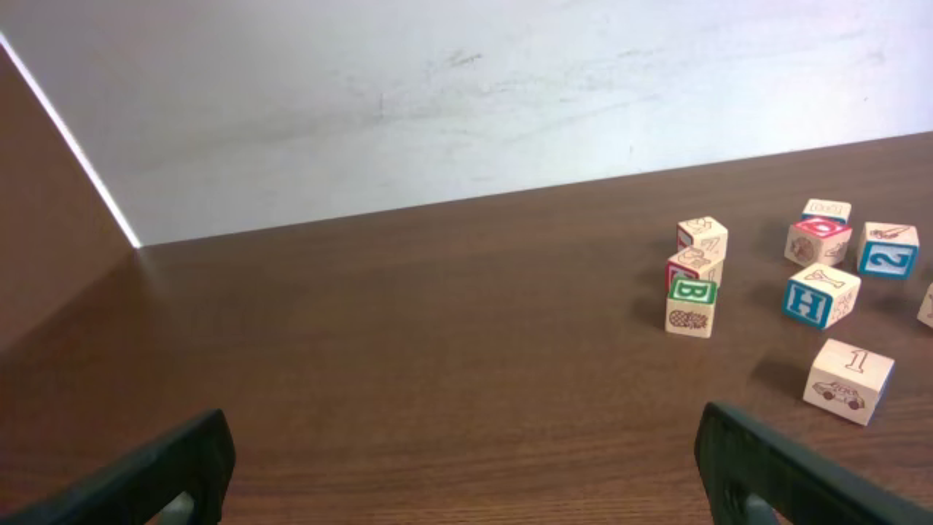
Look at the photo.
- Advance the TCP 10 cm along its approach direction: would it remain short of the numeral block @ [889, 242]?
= yep
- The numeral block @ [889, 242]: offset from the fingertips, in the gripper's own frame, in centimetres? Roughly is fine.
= 31 to the right, then 7 down, then 25 forward
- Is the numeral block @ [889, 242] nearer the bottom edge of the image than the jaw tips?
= nope
